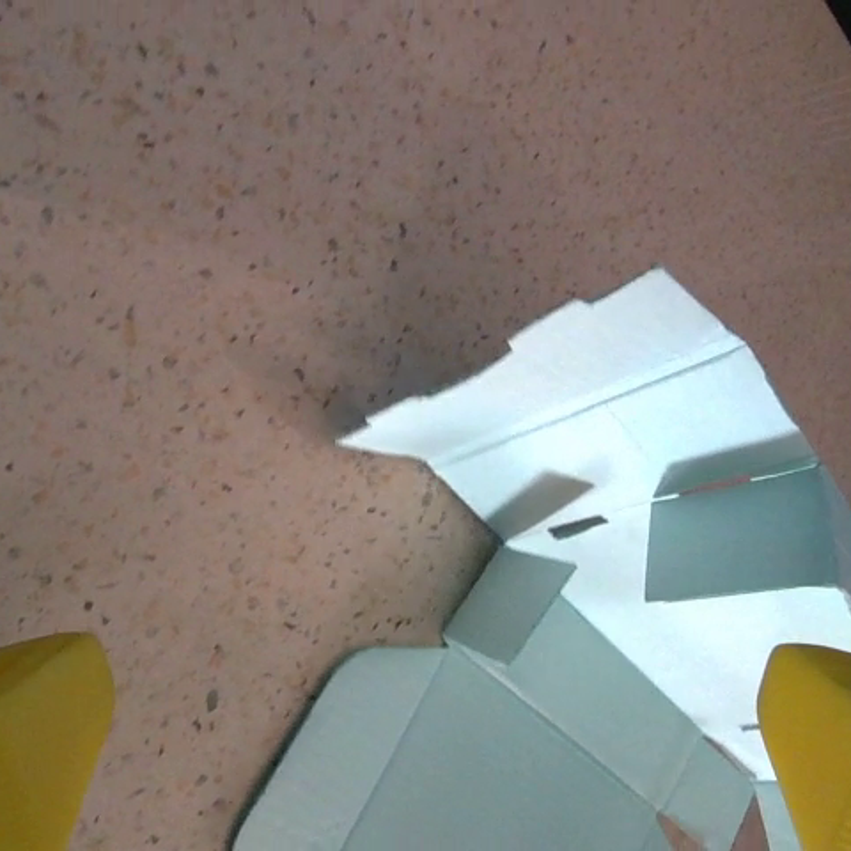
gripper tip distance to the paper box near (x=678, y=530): 11.6 centimetres
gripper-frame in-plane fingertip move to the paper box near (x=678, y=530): 6.6 centimetres right and 3.8 centimetres down
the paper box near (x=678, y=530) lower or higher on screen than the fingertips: higher
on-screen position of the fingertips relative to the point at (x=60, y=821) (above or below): above
